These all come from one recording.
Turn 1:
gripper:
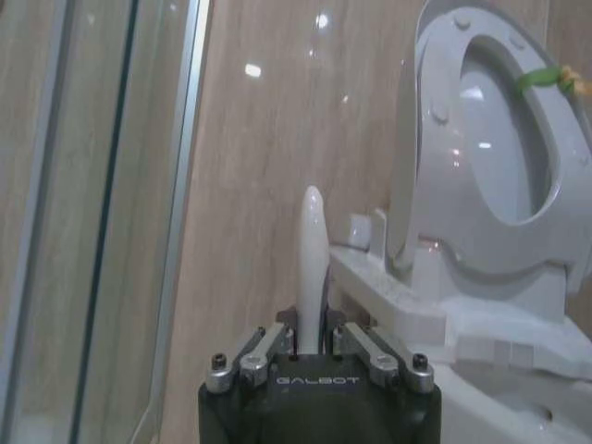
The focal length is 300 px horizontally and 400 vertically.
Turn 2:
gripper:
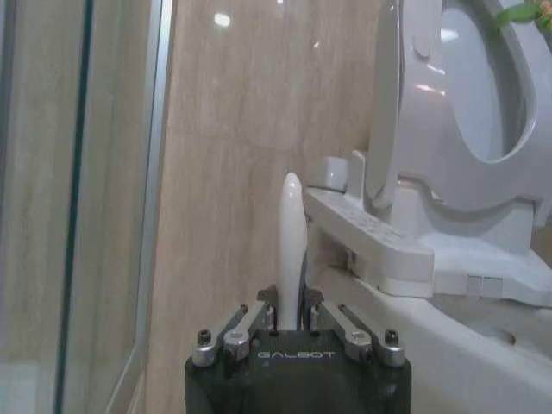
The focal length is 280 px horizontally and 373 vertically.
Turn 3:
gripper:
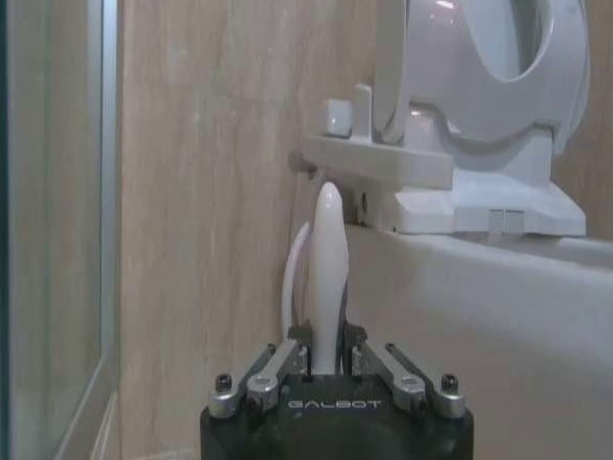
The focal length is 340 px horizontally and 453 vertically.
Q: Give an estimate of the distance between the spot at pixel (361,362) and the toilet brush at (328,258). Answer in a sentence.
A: The toilet brush at (328,258) lies at a distance from the spot at pixel (361,362) of about 4.5cm.
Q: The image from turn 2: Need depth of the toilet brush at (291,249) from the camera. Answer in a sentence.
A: The depth of the toilet brush at (291,249) is 18.2cm.
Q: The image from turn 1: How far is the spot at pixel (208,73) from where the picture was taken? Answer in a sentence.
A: From where the picture was taken, the spot at pixel (208,73) is about 81.1cm away.
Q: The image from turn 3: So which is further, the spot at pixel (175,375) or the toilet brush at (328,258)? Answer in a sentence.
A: Comparing how far the spot at pixel (175,375) and the toilet brush at (328,258) are from the camera, the farther is the spot at pixel (175,375).
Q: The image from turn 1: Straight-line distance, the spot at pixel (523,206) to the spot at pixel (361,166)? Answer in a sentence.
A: In the real scene, the spot at pixel (523,206) and the spot at pixel (361,166) are separated by 39.6cm, point to point.
